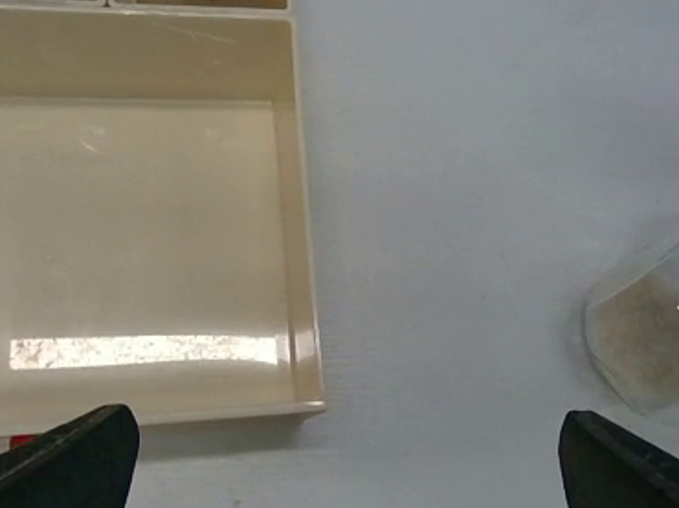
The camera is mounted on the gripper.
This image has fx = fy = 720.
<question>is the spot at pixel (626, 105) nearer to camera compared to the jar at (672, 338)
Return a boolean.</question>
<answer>False</answer>
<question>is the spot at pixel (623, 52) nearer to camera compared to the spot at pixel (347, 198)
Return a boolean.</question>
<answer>False</answer>
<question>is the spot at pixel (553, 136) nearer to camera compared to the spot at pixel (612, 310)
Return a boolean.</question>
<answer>False</answer>
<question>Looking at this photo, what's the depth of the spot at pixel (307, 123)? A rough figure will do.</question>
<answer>Along the camera's viewing axis, the spot at pixel (307, 123) is 38 centimeters out.</answer>
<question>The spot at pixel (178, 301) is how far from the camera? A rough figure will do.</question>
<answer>The estimated depth of the spot at pixel (178, 301) from the camera is 34 centimeters.</answer>
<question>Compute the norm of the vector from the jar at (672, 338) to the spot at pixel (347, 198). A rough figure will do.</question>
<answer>As the crow flies, the jar at (672, 338) to the spot at pixel (347, 198) is 17 centimeters.</answer>
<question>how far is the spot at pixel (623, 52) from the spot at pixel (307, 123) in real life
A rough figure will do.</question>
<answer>Measured point to point, the spot at pixel (307, 123) and the spot at pixel (623, 52) are 19 centimeters apart.</answer>
